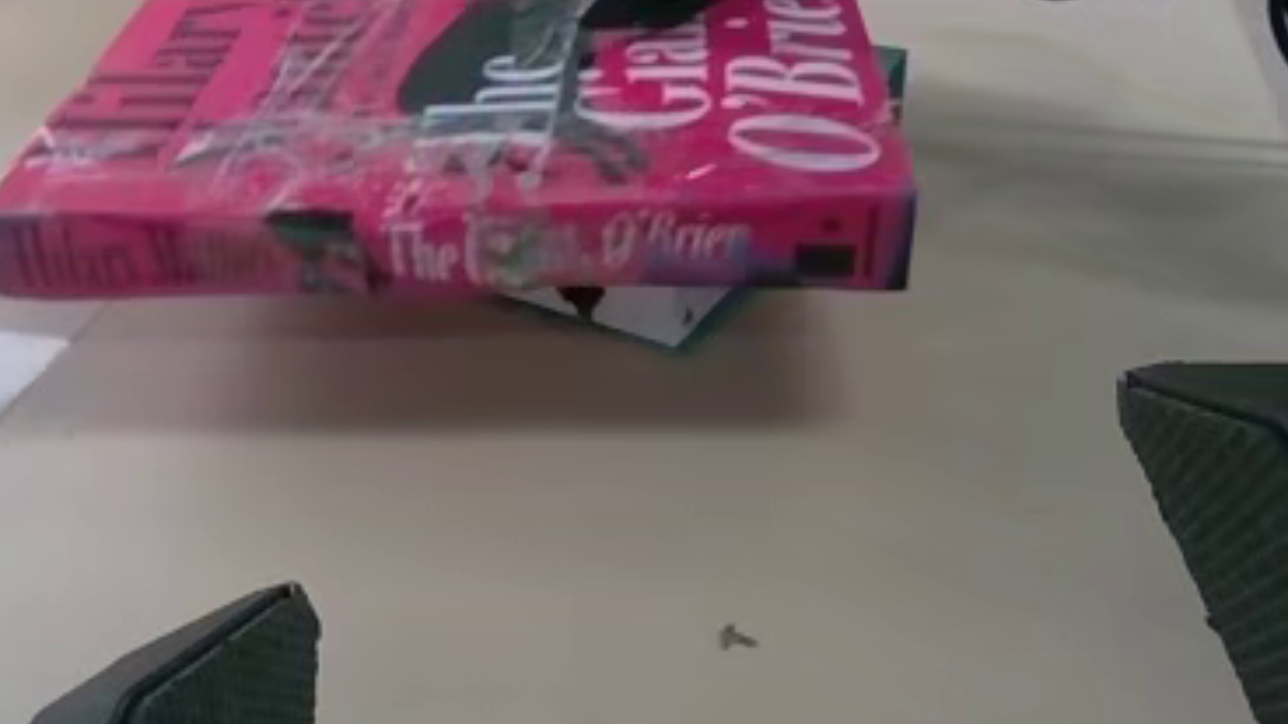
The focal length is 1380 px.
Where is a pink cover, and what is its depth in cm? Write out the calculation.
Pixel: (271, 138)
Opposite edges: (32, 140), (893, 132)
Apparent size = √((893 - 32)² + (140 - 132)²) = 861 px
True size ≈ 23.3 cm
Distance = focal length · true size / apparent size = 1380 · 23.3 / 861 = 37.3 cm
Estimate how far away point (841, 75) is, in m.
0.380
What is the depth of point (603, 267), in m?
0.339
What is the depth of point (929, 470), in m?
0.336
